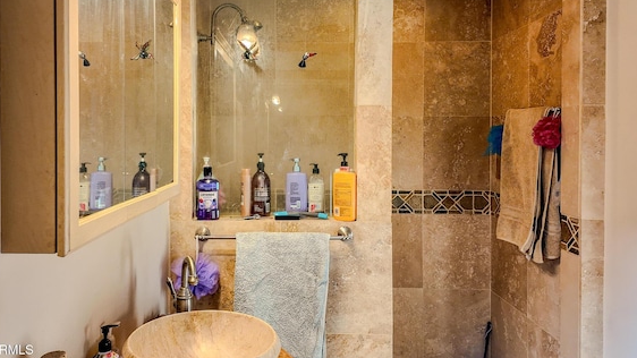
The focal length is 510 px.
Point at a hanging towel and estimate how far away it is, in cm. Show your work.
Location: (546, 204)
Endpoints: (542, 262), (554, 108)
Size in the image = sqrt((554 - 542)^2 + (262 - 108)^2) = 154 px
Actual size ≈ 55.3 cm
Distance from the camera = focal length * actual size / size in the image = 510 * 55.3 / 154 = 183.1 cm
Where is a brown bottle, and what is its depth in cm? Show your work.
Location: (261, 190)
Endpoints: (261, 152), (261, 214)
Size in the image = 214 - 152 = 62 px
Actual size ≈ 21.8 cm
Distance from the camera = focal length * actual size / size in the image = 510 * 21.8 / 62 = 179.3 cm
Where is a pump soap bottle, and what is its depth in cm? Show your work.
Location: (344, 192)
Endpoints: (342, 152), (345, 221)
Size in the image = sqrt((345 - 342)^2 + (221 - 152)^2) = 69 px
Actual size ≈ 22.9 cm
Distance from the camera = focal length * actual size / size in the image = 510 * 22.9 / 69 = 169.3 cm
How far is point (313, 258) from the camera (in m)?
1.579
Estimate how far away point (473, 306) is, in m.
2.407
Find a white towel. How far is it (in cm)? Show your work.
Location: (529, 188)
Endpoints: (524, 109), (535, 262)
Size in the image = sqrt((535 - 524)^2 + (262 - 109)^2) = 153 px
Actual size ≈ 58.1 cm
Distance from the camera = focal length * actual size / size in the image = 510 * 58.1 / 153 = 193.7 cm
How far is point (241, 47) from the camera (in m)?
1.908
